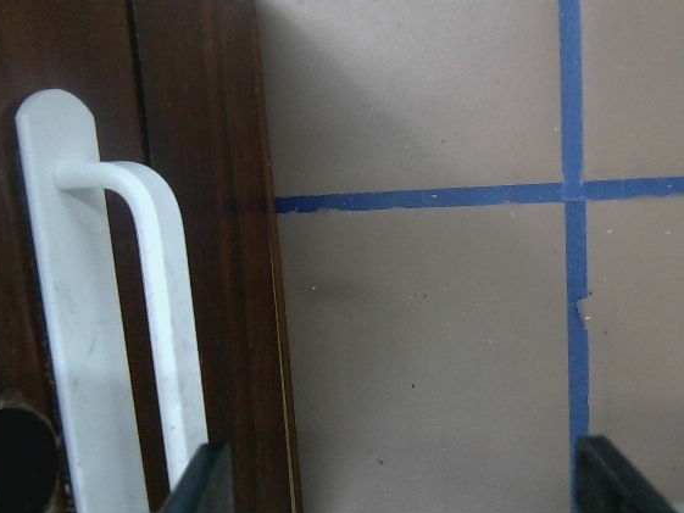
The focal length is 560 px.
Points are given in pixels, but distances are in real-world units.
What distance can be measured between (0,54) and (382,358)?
23.1cm

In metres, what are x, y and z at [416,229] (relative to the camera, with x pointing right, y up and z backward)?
(0.040, 0.014, -0.301)

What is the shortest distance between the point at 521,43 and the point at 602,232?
3.99 inches

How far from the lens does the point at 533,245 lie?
0.285 m

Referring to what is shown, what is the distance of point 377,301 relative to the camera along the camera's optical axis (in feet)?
1.029

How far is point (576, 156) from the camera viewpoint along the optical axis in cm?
27.2

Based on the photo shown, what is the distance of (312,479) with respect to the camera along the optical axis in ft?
1.128

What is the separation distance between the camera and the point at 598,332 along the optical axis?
282 millimetres

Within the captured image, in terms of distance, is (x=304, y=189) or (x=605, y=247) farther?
(x=304, y=189)

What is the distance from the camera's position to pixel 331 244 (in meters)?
0.316

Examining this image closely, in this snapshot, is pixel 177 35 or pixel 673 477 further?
pixel 673 477

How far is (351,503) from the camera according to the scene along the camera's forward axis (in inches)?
13.35

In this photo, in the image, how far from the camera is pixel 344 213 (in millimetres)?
311

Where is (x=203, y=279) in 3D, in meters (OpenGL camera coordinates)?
(-0.060, -0.010, -0.246)

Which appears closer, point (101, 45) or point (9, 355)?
point (9, 355)

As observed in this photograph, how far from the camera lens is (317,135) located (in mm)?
308

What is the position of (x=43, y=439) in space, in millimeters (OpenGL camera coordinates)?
(-85, -52, -164)

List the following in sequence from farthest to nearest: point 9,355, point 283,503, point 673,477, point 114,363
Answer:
point 283,503, point 673,477, point 114,363, point 9,355

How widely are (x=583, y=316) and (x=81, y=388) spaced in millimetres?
230

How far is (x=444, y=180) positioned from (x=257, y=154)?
99 millimetres

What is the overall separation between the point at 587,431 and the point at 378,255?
0.469 ft

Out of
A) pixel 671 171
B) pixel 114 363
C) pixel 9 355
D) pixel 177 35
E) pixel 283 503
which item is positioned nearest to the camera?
pixel 9 355

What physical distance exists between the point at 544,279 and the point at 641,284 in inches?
1.80
